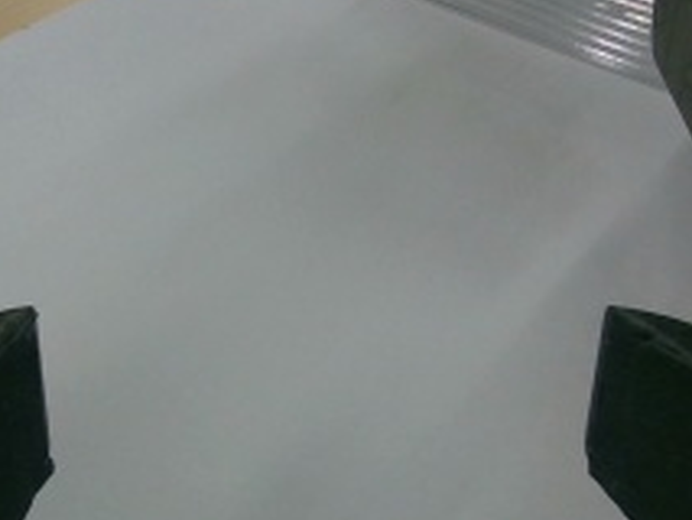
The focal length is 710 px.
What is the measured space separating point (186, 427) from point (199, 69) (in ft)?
0.660

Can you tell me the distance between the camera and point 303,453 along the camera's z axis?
0.220 meters

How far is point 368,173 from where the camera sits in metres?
0.308

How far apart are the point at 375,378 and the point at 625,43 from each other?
23.4 centimetres

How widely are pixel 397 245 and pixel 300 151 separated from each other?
6.9 cm

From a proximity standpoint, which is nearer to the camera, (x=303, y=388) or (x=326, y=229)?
(x=303, y=388)

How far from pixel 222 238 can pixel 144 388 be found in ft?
0.240

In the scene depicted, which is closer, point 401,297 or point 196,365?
point 196,365

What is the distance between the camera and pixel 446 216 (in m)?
0.292

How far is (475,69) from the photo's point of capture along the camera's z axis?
359mm

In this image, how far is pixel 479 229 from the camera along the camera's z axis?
0.288 metres

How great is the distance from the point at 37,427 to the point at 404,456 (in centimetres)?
15.2

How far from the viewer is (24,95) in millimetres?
339

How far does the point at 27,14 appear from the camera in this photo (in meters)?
0.427

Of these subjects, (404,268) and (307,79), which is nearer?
(404,268)

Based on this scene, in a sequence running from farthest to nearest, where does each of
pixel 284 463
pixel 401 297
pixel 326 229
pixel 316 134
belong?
pixel 316 134, pixel 326 229, pixel 401 297, pixel 284 463

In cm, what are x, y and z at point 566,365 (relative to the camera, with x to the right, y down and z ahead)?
(7.4, 3.6, 24.7)

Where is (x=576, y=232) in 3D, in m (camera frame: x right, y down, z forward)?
(0.089, -0.010, 0.290)

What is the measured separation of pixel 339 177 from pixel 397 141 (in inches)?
1.38

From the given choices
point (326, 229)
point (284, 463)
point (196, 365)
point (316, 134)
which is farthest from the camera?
point (316, 134)

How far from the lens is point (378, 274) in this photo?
27.0cm

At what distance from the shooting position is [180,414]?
0.744ft

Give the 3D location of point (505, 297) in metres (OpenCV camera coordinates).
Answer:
(0.057, 0.014, 0.266)
